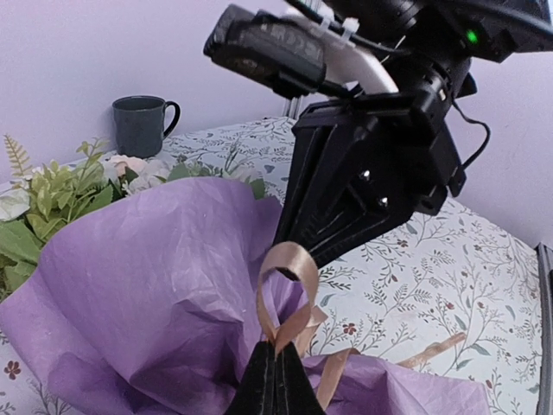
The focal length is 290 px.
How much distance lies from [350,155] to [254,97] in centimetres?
61.5

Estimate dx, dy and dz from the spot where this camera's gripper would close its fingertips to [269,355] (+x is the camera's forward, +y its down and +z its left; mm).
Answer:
(-14, -6, 2)

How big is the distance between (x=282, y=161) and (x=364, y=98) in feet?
1.29

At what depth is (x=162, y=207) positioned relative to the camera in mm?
134

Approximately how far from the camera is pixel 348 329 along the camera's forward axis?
0.25 m

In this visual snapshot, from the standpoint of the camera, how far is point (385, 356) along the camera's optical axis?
23.2 centimetres

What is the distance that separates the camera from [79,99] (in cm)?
38.5

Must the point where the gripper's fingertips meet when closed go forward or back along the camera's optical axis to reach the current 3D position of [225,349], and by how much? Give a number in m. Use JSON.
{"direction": "forward", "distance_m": 0.043}

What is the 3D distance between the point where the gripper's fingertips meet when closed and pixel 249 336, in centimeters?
4.2

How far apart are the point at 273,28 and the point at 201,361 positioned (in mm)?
162

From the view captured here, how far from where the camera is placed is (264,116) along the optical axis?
2.470ft

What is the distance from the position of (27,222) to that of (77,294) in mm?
123

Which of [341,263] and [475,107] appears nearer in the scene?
[341,263]

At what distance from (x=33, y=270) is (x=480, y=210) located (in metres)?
0.75

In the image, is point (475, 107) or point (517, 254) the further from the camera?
point (475, 107)

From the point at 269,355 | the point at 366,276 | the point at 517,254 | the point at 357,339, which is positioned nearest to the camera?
the point at 269,355

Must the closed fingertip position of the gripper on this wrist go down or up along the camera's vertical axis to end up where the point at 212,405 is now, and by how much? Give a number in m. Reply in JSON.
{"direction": "down", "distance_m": 0.052}

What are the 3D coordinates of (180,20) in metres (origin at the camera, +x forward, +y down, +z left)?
(0.448, -0.334, 0.171)

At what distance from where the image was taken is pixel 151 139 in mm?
441

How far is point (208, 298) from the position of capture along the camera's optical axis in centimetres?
12.4

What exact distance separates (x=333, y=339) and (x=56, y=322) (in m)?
0.23

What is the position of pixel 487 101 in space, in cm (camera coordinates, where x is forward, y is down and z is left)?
(47.1, -21.0, -44.1)

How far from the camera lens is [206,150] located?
51.7 centimetres

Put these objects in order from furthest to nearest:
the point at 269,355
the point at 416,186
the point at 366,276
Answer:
1. the point at 366,276
2. the point at 416,186
3. the point at 269,355

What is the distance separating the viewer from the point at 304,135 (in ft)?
0.54

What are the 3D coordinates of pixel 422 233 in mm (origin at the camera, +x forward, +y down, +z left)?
(414, 47, -230)
